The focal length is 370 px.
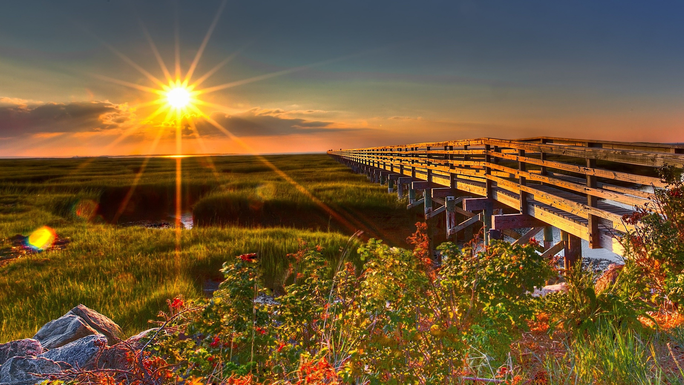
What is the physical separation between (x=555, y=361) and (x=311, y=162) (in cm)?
6528

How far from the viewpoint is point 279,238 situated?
11219 mm

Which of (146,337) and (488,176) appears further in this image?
(488,176)

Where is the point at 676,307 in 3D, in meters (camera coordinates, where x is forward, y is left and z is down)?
(4.20, -3.74, 1.29)

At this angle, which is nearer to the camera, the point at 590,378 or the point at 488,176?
the point at 590,378

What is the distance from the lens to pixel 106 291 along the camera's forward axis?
739 cm

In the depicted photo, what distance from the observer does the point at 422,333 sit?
357 centimetres

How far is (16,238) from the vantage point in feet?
43.5

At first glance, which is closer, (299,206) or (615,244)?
(615,244)

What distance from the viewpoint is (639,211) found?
512cm

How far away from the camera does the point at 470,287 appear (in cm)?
392

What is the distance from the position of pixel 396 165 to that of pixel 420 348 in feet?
55.9

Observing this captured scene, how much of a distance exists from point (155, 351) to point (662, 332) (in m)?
4.96

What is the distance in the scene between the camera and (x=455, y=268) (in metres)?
4.04

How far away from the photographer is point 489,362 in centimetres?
336

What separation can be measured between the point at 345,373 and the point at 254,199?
1664 cm

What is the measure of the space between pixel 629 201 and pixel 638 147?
0.96 metres

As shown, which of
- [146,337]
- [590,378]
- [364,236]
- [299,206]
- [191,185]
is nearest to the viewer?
[590,378]

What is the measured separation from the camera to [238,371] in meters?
2.71

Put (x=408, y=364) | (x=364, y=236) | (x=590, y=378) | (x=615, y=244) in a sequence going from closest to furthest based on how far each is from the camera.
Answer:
1. (x=590, y=378)
2. (x=408, y=364)
3. (x=615, y=244)
4. (x=364, y=236)

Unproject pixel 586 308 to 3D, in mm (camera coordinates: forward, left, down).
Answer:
(3760, -2447, 1167)

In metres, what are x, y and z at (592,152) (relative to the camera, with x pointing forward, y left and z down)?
(5.75, -3.85, -0.62)

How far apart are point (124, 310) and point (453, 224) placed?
976 cm
